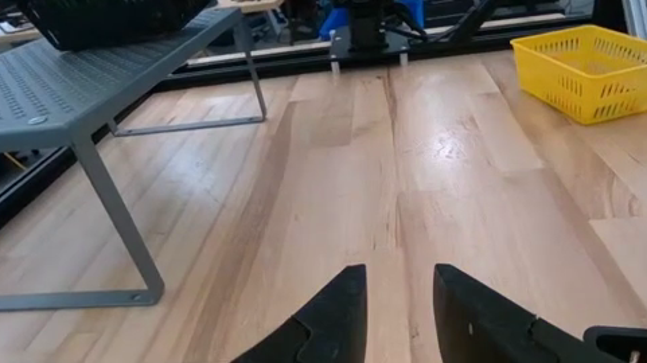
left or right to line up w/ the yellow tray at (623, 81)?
right
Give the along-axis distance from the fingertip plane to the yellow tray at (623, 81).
335 millimetres
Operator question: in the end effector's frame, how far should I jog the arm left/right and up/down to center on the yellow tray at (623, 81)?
right 238 millimetres and up 31 millimetres
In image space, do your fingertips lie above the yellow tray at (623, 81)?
no
